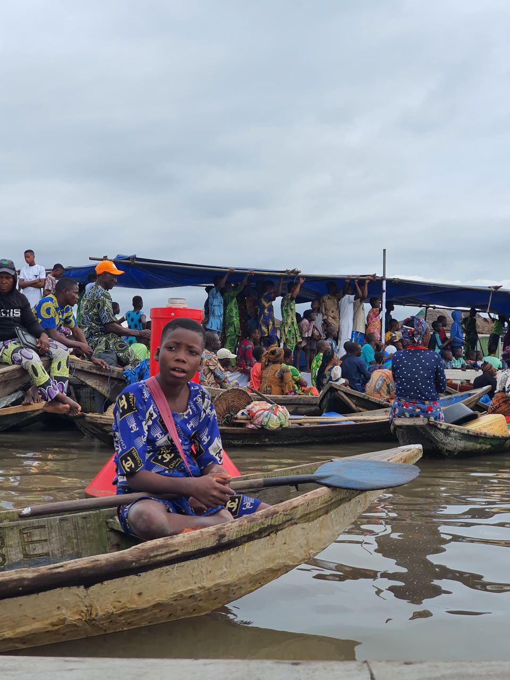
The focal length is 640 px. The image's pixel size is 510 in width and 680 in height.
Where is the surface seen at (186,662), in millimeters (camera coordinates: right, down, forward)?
(-183, 857, 1708)

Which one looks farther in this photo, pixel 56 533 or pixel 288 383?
pixel 288 383

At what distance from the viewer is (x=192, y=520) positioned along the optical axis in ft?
9.26

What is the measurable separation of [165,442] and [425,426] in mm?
4464

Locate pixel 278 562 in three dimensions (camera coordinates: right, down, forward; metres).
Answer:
(0.10, 0.99, 2.84)

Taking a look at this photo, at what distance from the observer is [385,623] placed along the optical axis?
9.05ft

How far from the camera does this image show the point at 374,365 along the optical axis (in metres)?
11.7

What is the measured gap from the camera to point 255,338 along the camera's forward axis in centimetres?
1195

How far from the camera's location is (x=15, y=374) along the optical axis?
6855 millimetres

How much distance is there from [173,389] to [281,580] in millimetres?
1215

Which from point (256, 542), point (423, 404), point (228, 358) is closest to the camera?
point (256, 542)

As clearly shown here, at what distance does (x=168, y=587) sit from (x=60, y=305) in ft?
17.3

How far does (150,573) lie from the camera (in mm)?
2461

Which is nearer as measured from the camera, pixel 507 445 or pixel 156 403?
pixel 156 403

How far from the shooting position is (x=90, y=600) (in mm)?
2377

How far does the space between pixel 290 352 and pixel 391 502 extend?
233 inches

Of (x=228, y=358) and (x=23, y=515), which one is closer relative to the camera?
(x=23, y=515)

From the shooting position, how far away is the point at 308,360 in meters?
13.2

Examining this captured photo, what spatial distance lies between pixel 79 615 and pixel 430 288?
11.9 meters

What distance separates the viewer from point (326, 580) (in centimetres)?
327

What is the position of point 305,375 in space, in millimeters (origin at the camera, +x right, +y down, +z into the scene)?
(958, 677, 12125)

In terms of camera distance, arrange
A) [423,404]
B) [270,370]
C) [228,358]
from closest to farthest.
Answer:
[423,404] < [270,370] < [228,358]

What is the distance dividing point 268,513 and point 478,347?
56.2ft
